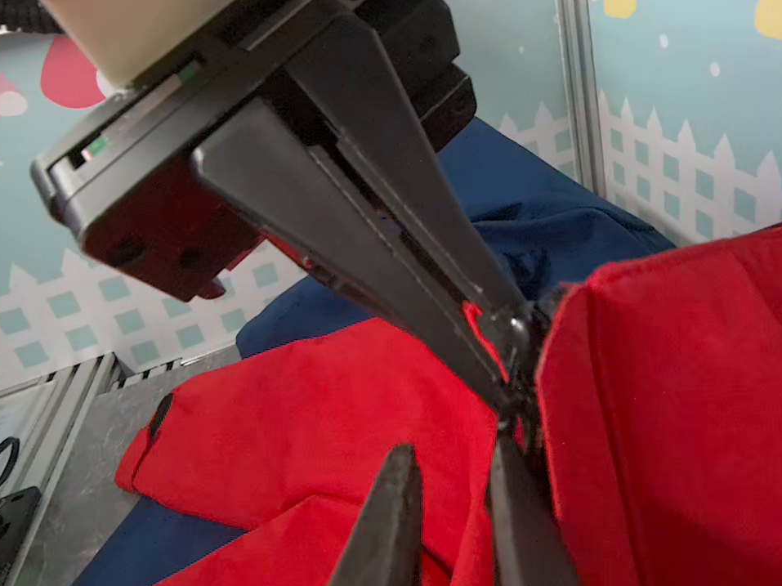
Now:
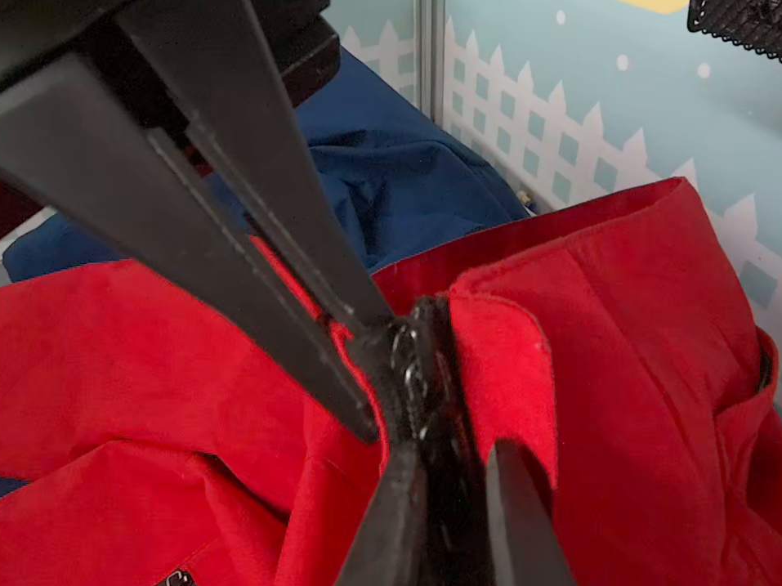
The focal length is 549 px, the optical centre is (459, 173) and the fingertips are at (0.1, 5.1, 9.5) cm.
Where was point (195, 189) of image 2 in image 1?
[345, 189]
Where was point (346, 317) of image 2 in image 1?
[476, 296]
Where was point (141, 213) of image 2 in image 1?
[308, 213]
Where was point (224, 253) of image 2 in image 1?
[369, 240]
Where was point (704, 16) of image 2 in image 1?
out of view
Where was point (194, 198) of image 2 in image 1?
[344, 196]
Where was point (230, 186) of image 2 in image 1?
[371, 185]
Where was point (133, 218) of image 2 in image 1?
[303, 218]
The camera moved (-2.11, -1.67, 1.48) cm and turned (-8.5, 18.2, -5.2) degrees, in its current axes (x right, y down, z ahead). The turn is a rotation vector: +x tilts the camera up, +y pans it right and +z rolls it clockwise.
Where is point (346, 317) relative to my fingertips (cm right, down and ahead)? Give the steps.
Match in image 1: (476, 296)
Lens distortion: small
Corrected for the turn = (476, 296) rotated by (8.5, -18.2, 5.2) degrees = (291, 209)
Parallax in y = 209 - 317 = -108 px
Pixels from centre = 209 - 173 = 36 px
Depth = (focal length × move down - pixels from centre × move ahead) / parallax = (549 × (-1.67) - 36 × 1.48) / (-108) = (-916.83 - 53.28) / (-108) = -970.11 / (-108) = 9.0 cm
Right of the camera ≈ -1.9 cm
Down from the camera ≈ 2.2 cm
Offset = (right, down, depth) - fingertips = (-1.9, 2.2, 9.0) - (0.1, 5.1, 9.5) = (-2.0, -2.9, -0.5) cm
Between the fingers? no
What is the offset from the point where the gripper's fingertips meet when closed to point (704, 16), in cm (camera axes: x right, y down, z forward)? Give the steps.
Match in image 1: out of view, so can't triangulate
Depth by eye ≈ 26.6 cm
Right of the camera ≈ 11.9 cm
Down from the camera ≈ -7.1 cm
Offset = (right, down, depth) - fingertips = (11.9, -7.1, 26.6) - (0.1, 5.1, 9.5) = (11.8, -12.2, 17.1) cm
Between the fingers? no
